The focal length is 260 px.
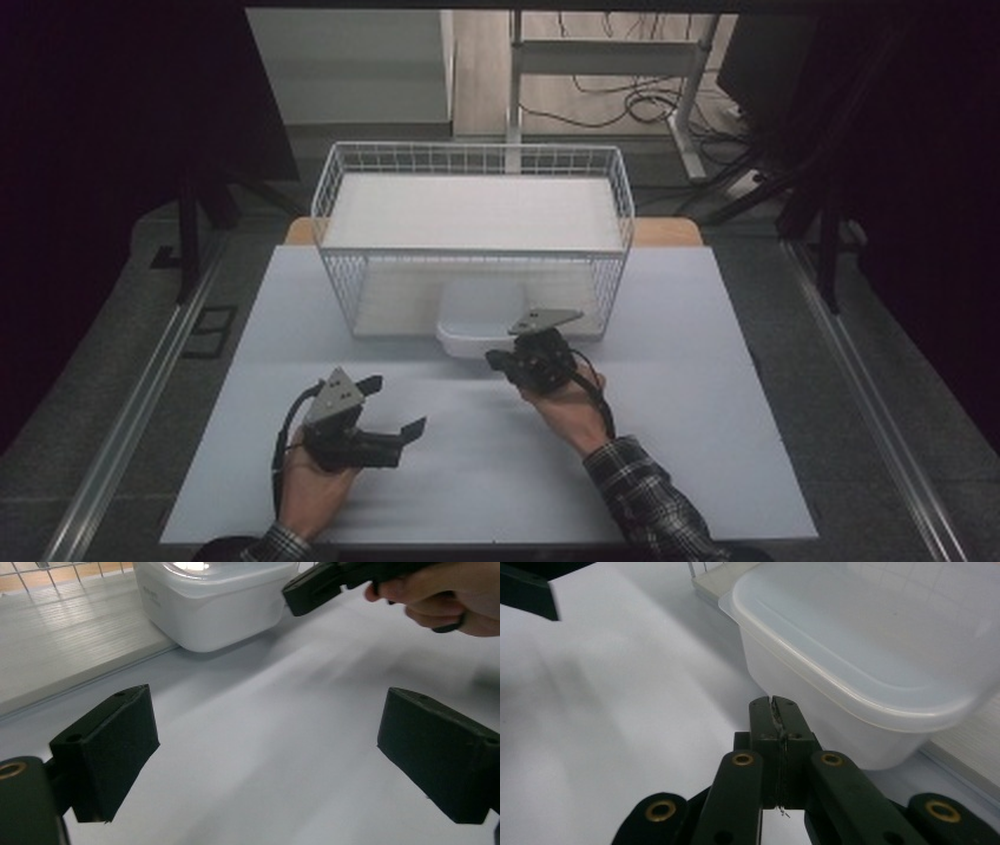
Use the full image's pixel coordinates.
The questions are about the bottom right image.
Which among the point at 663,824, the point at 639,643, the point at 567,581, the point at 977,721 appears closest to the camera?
the point at 663,824

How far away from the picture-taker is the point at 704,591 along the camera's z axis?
0.264 meters

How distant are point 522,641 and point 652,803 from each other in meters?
0.309

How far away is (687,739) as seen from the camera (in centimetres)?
18.0

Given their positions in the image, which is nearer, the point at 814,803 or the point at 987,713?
the point at 814,803

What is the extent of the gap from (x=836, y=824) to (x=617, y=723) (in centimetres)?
18.4

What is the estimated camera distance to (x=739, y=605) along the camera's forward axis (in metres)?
0.140

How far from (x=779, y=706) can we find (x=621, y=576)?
327mm

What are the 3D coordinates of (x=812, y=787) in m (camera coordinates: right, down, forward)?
(0.018, 0.024, 0.074)

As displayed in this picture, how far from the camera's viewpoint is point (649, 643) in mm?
244

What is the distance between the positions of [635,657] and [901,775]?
0.751 feet

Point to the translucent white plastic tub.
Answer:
[854, 662]

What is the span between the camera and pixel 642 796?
16.0 centimetres

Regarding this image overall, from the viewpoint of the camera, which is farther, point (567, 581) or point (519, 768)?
point (567, 581)

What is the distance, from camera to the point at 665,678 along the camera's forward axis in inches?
8.48

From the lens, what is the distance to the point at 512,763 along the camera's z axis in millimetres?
183

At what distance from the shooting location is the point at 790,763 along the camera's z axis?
0.077 metres

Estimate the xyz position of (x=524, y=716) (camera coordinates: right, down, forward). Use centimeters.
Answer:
(-18.4, 1.1, 20.7)
